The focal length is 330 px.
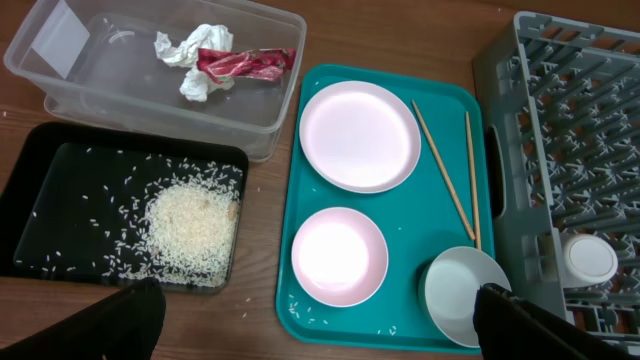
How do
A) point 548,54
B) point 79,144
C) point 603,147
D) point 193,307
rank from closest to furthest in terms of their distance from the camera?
point 193,307
point 79,144
point 603,147
point 548,54

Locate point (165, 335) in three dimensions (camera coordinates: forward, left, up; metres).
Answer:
(0.382, 0.184, -0.183)

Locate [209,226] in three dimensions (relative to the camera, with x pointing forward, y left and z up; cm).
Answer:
(42.5, 14.6, -5.9)

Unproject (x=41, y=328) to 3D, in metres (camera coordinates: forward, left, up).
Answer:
(0.365, 0.317, -0.167)

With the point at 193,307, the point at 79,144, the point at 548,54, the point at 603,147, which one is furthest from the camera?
the point at 548,54

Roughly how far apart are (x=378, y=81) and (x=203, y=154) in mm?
304

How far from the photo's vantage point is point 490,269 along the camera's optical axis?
43.6 cm

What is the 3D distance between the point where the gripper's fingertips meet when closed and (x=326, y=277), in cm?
33.2

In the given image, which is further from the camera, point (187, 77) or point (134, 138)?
point (187, 77)

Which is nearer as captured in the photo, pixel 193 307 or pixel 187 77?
pixel 193 307

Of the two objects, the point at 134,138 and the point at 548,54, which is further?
the point at 548,54

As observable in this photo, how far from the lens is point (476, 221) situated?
486 millimetres

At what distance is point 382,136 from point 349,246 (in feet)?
0.604

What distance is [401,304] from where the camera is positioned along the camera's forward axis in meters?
0.435

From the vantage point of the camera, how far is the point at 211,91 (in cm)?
46.6

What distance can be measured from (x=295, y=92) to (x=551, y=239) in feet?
1.338

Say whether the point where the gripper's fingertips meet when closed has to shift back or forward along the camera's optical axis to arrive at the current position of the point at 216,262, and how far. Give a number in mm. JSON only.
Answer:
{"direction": "forward", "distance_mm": 318}

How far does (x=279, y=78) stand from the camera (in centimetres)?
50.7

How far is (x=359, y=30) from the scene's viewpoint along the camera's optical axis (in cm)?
58.3

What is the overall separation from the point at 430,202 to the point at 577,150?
0.739 ft

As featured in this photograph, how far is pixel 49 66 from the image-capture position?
0.412 m

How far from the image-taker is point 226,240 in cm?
42.3

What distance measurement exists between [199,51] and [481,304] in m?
0.436

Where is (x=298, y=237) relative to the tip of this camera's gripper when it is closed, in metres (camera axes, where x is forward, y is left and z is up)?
(0.318, 0.027, -0.037)

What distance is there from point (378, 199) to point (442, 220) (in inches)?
4.02

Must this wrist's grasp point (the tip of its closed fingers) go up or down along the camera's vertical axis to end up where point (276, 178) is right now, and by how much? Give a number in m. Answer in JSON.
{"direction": "up", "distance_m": 0.038}

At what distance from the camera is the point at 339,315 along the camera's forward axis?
418 millimetres
